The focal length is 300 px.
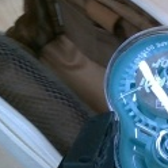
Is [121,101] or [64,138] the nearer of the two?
[121,101]

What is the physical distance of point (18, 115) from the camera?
0.18 meters

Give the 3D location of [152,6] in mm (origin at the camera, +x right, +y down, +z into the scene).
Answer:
(70, -79, 300)

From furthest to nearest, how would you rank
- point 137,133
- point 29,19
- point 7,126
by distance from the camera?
1. point 29,19
2. point 7,126
3. point 137,133

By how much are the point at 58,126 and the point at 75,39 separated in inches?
4.08

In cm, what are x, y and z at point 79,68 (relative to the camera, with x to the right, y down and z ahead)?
(-0.3, -1.4, 28.4)

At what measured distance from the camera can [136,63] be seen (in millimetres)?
99

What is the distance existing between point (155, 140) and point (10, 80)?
152 mm

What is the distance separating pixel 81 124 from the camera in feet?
0.67

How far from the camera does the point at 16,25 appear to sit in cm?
26.2

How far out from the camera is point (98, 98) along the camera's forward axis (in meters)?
0.27

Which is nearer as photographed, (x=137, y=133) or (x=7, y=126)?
(x=137, y=133)

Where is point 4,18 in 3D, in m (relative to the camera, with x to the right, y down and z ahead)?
(-0.078, -0.066, 0.334)

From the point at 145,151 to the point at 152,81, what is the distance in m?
0.02

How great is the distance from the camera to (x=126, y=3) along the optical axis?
0.18 m

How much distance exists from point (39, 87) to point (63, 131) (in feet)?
0.12

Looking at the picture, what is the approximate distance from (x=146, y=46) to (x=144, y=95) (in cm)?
1.8

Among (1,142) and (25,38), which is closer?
(1,142)

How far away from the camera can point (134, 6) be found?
0.18 m

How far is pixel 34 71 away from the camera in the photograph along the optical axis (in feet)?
0.74

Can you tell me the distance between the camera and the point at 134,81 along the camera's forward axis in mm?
97

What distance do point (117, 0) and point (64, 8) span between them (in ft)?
0.25

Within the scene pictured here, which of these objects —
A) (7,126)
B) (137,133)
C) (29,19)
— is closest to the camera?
(137,133)
